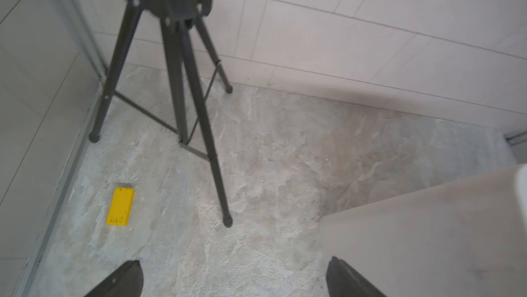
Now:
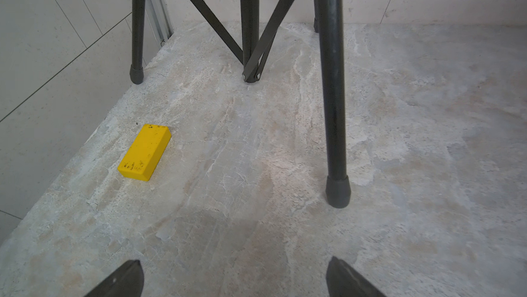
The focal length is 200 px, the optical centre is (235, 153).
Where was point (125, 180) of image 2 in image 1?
[111, 227]
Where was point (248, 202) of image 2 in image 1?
[186, 229]
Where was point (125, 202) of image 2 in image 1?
[115, 241]
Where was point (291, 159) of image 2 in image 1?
[208, 201]
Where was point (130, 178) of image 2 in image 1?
[113, 225]
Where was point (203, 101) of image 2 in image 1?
[152, 159]
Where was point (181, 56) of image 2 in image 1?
[126, 111]
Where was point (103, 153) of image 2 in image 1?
[86, 209]
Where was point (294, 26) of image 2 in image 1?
[213, 84]
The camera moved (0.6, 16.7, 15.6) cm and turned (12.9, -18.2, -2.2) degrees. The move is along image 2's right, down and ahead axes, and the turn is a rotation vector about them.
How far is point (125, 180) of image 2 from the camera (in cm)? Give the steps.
Same point in image 1: (111, 227)
Lens distortion: small, but non-square pixels can throw off triangulation
Estimated depth ≈ 20.6 cm
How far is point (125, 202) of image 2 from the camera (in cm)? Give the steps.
Same point in image 1: (115, 241)
Lens distortion: small, but non-square pixels can throw off triangulation
Estimated depth ≈ 19.2 cm
